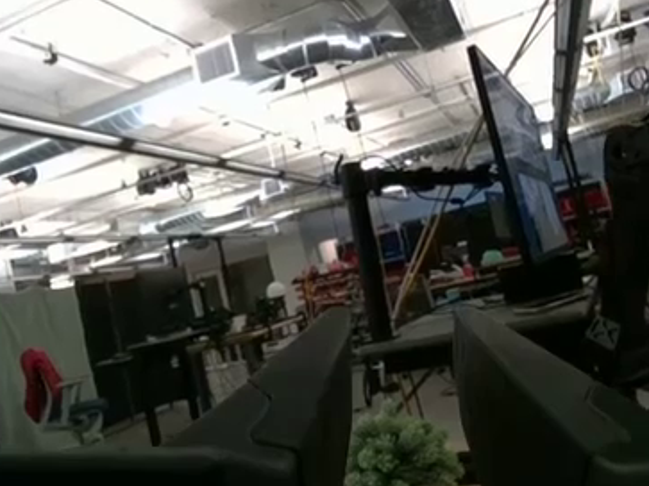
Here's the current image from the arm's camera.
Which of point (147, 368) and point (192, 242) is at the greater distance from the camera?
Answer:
Looks like point (192, 242).
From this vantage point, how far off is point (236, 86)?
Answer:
Roughly 3.76 metres.
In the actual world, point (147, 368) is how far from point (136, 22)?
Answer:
I'd say 2.41 metres.
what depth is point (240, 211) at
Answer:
5.50 metres, roughly.
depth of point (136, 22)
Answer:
Roughly 3.41 metres from the viewpoint.
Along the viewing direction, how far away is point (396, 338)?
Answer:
1.27 metres, roughly.
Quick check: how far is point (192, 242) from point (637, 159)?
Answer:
About 4.95 metres, straight-line.
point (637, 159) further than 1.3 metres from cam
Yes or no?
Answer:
no
